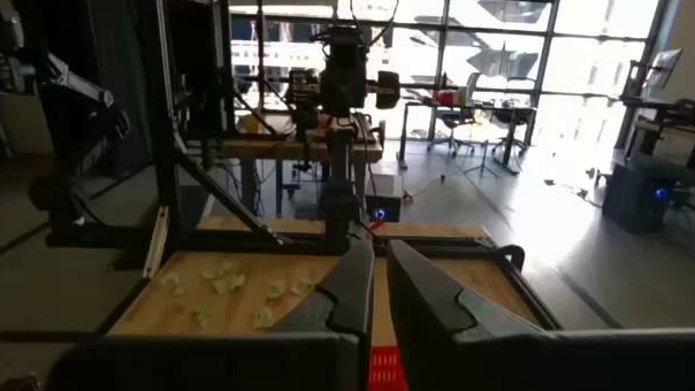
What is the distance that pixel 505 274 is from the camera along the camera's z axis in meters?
0.793

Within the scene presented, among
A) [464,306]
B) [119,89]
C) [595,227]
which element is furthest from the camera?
[119,89]

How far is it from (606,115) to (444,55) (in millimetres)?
2099

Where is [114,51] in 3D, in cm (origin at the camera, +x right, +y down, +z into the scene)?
(-200.4, -124.3, 322.2)

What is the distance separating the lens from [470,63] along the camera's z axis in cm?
460.1

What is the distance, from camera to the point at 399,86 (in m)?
0.604

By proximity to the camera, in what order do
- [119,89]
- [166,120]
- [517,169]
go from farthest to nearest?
[517,169]
[119,89]
[166,120]

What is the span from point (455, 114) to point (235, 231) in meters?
4.138

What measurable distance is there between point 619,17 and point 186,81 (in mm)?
4982

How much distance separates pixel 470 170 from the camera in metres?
4.319

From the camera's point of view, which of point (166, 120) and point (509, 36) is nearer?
point (166, 120)

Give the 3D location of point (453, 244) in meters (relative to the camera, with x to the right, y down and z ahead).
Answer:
(0.253, 0.116, 0.883)

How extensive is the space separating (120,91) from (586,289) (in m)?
3.893

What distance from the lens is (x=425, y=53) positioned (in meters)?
4.594

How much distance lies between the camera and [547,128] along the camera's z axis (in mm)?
4758

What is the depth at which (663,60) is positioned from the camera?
343.3 cm

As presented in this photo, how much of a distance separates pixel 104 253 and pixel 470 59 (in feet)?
14.084

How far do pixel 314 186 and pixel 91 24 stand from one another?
7.246 feet

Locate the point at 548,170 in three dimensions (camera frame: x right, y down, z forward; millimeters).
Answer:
(2381, -294, 4381)

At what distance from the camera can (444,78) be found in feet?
15.172

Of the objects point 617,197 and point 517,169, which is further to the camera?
point 517,169

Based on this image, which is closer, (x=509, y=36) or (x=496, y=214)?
(x=496, y=214)

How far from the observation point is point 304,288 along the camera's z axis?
2.376 ft
